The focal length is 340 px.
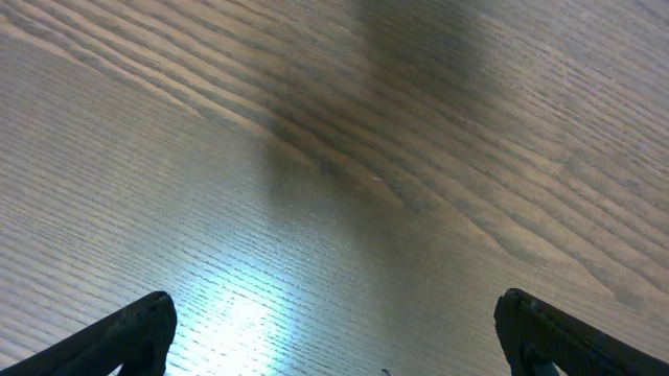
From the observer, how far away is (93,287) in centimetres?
20.1

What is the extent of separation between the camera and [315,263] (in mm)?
213

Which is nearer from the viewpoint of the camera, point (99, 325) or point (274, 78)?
point (99, 325)

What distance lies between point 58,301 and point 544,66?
344 mm

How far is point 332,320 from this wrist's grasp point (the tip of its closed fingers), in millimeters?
128

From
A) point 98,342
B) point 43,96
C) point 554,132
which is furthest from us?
point 554,132

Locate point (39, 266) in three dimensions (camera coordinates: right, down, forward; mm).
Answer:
(-177, 46, 199)

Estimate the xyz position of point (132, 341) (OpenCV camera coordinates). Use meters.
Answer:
(-0.046, 0.034, 0.076)

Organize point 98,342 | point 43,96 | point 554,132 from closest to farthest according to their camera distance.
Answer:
1. point 98,342
2. point 43,96
3. point 554,132

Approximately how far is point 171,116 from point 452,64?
183mm

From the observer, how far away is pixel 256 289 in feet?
0.689

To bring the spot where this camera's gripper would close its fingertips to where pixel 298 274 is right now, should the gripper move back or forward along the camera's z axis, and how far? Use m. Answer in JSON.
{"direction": "forward", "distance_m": 0.117}

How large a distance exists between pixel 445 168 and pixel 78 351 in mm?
204

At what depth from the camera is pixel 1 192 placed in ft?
0.650

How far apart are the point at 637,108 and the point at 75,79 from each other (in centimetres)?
37.0

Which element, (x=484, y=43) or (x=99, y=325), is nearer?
(x=99, y=325)

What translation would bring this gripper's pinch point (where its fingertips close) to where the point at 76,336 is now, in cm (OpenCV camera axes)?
(-5.0, -0.5, -2.9)

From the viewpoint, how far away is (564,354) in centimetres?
6.8

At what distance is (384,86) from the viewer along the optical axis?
220 mm

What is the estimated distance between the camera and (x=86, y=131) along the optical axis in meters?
0.203

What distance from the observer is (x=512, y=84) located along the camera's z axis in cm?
22.8

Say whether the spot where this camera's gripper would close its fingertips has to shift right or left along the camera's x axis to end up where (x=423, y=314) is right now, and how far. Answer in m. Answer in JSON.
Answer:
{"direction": "right", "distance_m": 0.057}

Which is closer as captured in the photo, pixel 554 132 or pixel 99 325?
pixel 99 325

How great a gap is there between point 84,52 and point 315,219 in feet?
0.570

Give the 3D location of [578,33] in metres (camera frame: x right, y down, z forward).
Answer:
(0.167, -0.107, 0.233)

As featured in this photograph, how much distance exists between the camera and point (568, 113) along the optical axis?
231 millimetres

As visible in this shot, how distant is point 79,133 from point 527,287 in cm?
30.1
